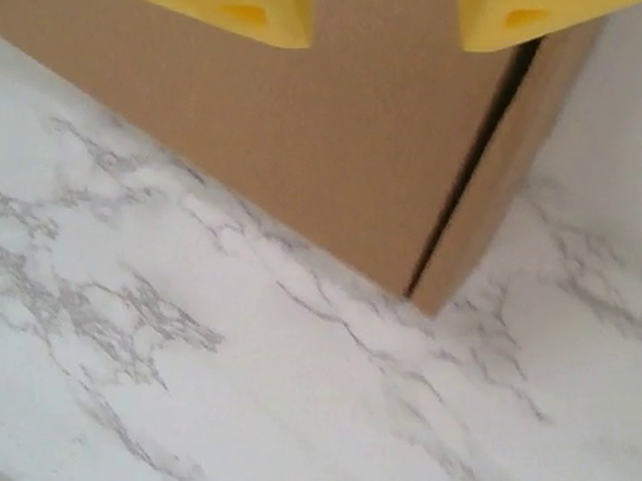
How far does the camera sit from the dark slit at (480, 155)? 6.4 inches.
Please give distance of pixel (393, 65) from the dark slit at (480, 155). 1.3 inches.
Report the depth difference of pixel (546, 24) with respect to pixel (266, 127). -4.7 inches.
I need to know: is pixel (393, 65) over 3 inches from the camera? Yes.
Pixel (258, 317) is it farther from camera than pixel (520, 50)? Yes.
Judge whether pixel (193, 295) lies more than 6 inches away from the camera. Yes.
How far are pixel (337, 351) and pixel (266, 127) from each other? 4.5 inches.
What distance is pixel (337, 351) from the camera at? 10.7 inches.
